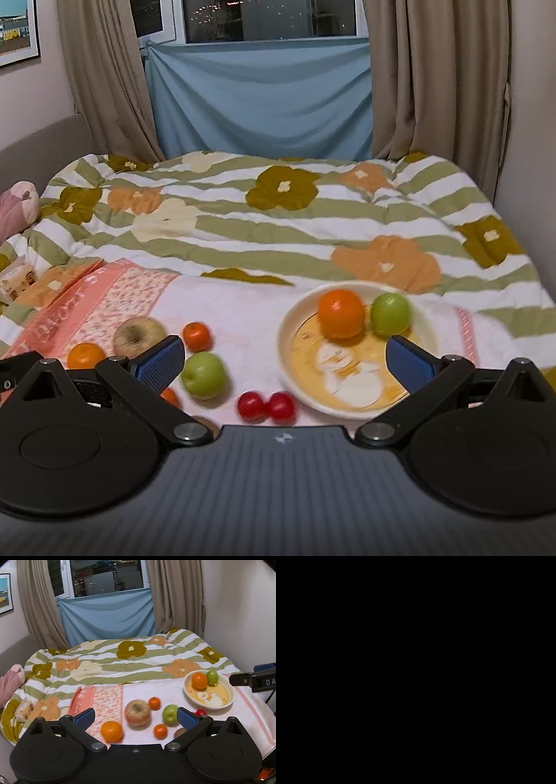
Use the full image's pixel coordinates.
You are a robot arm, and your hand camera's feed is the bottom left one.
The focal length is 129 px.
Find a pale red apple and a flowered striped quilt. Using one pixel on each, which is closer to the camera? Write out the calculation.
Pale red apple: pixel (137, 712), depth ~ 31.6 cm
Flowered striped quilt: pixel (120, 658), depth ~ 102.1 cm
Depths: 31.6 < 102.1
Closer to the camera: pale red apple
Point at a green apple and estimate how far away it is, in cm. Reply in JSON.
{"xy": [212, 677], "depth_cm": 41.0}
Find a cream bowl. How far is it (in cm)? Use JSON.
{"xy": [229, 696], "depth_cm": 36.4}
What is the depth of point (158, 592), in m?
1.097
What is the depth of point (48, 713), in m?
0.625
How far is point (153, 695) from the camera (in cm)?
43.9
